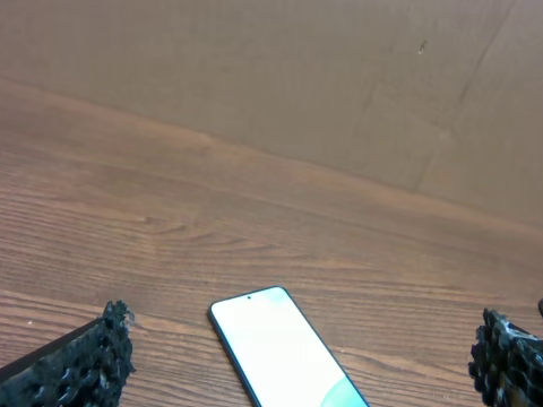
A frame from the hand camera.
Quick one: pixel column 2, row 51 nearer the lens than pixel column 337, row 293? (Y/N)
N.
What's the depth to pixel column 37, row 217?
0.353 m, roughly.
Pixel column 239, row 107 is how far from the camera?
Around 0.593 m.
